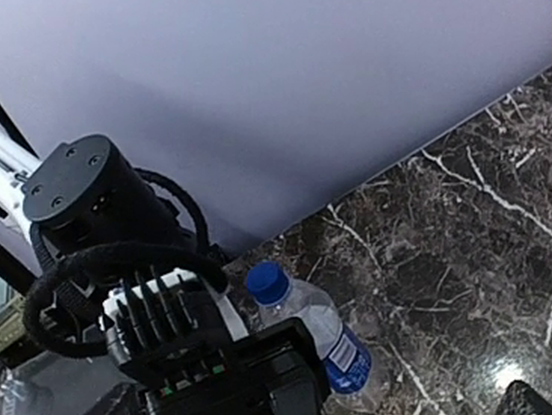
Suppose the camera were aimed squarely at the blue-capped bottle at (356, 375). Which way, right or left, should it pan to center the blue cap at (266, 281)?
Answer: left
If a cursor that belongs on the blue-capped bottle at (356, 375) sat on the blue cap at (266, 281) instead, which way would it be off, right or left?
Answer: left
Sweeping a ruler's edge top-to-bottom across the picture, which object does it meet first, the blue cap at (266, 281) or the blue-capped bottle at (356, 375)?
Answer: the blue cap
